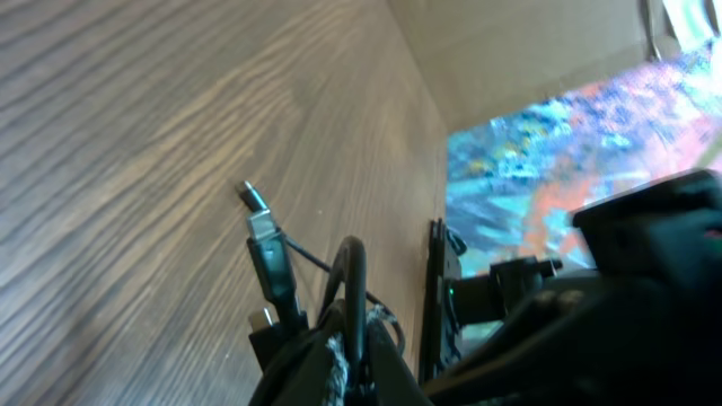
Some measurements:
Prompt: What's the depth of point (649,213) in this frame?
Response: approximately 11.1 cm

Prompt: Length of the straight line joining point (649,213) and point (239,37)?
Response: approximately 31.6 cm

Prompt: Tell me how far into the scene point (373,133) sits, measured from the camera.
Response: approximately 51.2 cm

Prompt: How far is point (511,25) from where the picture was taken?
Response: approximately 76.8 cm

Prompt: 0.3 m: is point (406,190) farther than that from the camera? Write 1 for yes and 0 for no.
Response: 1

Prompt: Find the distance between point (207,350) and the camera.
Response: approximately 20.8 cm

